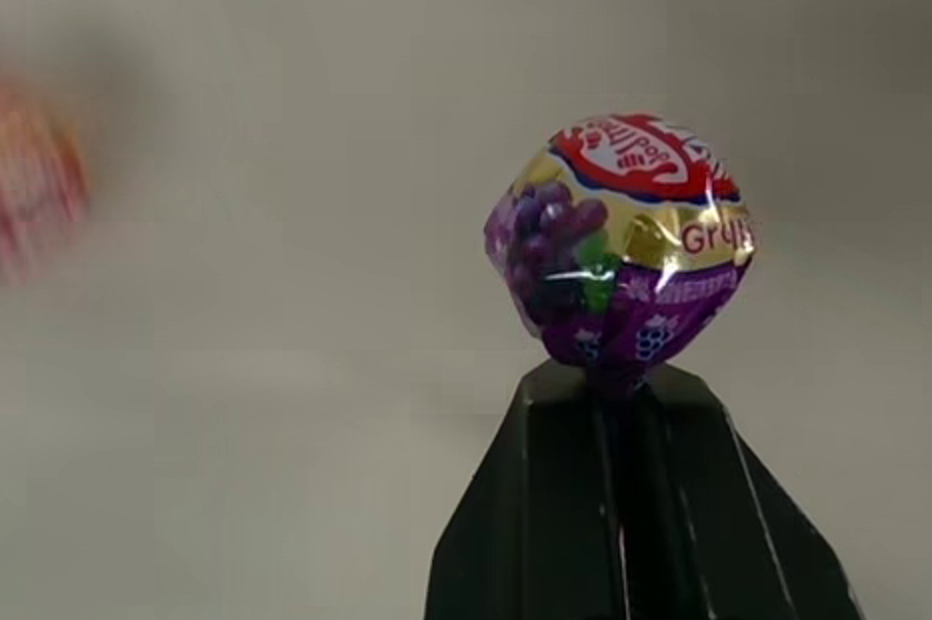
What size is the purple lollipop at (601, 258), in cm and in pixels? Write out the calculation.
Real size ~ 2.6 cm
Opposite edges: (529, 331), (709, 151)
Size in pixels = sqrt((709 - 529)**2 + (331 - 151)**2) = 255 px
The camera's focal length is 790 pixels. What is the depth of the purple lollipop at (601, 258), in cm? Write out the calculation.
Distance from the camera = focal length * real size / size in pixels = 790 * 2.6 / 255 = 8.1 cm
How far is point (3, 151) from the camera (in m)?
0.173
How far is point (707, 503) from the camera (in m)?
0.067
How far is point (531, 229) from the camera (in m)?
0.079
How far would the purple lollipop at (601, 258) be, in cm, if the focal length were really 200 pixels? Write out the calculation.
Distance from the camera = focal length * real size / size in pixels = 200 * 2.6 / 255 = 2.0 cm
